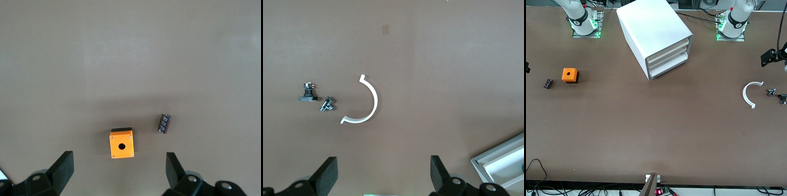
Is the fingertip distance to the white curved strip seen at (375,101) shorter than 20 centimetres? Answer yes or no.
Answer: no
